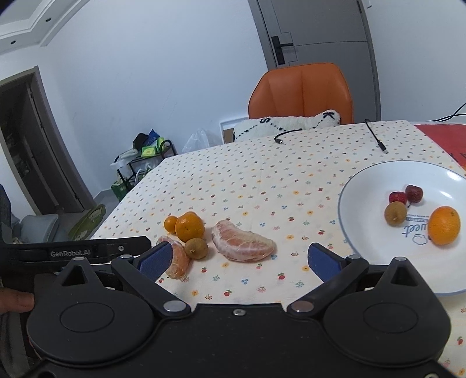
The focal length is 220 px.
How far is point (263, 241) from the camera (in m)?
0.238
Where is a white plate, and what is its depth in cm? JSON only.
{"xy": [363, 201], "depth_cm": 23.2}
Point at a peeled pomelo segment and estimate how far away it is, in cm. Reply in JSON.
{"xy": [236, 244], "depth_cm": 23.3}
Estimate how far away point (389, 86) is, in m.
1.171
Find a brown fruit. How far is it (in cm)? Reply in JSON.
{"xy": [395, 213], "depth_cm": 19.2}
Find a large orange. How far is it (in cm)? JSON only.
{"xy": [190, 227], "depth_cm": 26.7}
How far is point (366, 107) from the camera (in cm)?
149.4
